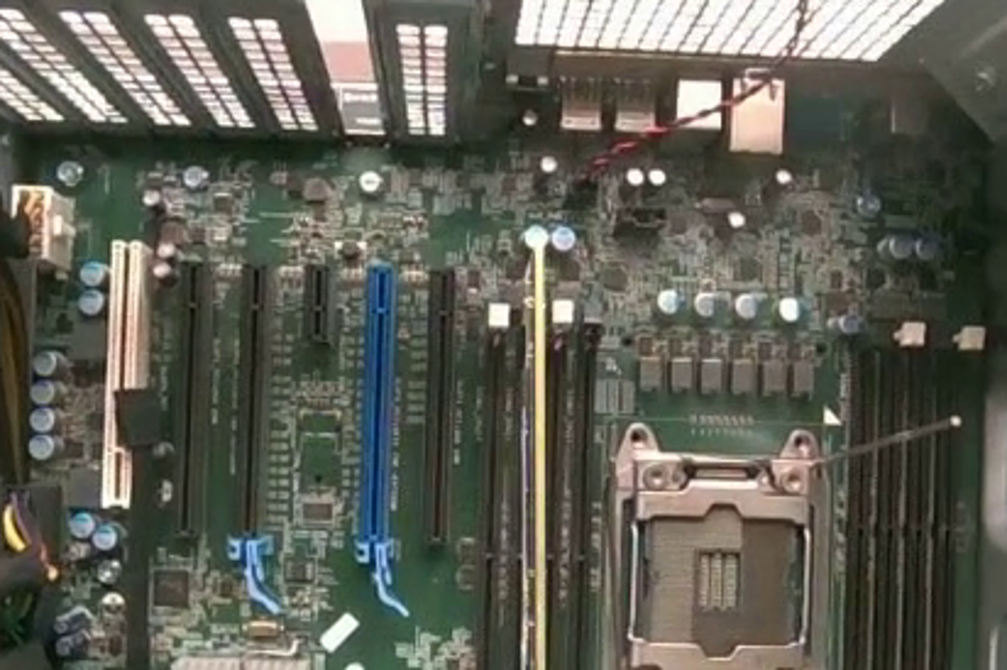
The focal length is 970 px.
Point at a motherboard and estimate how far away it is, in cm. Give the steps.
Position in the image: (494, 424)
Edge pixels: (66, 506), (977, 481)
Apparent size = sqrt((977 - 66)^2 + (506 - 481)^2) = 911 px
Actual size: about 30.8 cm
Depth = focal length * actual size / apparent size = 970 * 30.8 / 911 = 32.8 cm
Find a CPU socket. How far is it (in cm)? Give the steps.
Position in the image: (717, 556)
Edge pixels: (607, 578), (827, 578)
Apparent size = 827 - 607 = 220 px
Actual size: about 7.6 cm
Depth = focal length * actual size / apparent size = 970 * 7.6 / 220 = 33.5 cm
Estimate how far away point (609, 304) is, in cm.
32.7
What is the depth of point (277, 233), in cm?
32.4
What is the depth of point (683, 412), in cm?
32.7
